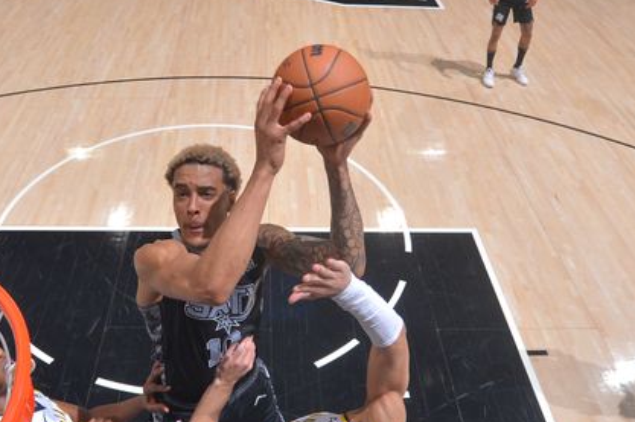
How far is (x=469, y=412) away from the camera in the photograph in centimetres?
427

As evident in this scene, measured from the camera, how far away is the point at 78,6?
9710 mm

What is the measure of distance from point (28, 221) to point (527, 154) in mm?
4815

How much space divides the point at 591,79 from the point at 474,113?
1.88 m

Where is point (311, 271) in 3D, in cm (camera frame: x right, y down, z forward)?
(-3, 20, 223)

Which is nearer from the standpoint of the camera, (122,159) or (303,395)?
(303,395)

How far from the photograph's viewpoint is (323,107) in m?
2.56

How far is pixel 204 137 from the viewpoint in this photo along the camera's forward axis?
22.0 ft

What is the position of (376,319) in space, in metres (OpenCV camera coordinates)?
(0.20, 0.37, 2.32)

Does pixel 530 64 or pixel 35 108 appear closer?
pixel 35 108

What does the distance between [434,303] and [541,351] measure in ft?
2.56

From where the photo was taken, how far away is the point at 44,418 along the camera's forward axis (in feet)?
7.37

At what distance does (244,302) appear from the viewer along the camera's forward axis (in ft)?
9.03

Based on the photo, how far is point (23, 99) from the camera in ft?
24.0

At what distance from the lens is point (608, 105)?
7.83 meters

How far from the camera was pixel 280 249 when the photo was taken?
2.54 metres

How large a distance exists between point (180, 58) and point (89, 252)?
383 cm

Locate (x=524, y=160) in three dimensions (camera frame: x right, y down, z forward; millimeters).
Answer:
(2023, -496, 6766)

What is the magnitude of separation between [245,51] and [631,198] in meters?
4.81

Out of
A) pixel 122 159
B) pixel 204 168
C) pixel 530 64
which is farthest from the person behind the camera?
pixel 530 64

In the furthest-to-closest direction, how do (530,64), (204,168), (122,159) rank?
(530,64)
(122,159)
(204,168)

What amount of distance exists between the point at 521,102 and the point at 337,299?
20.2ft
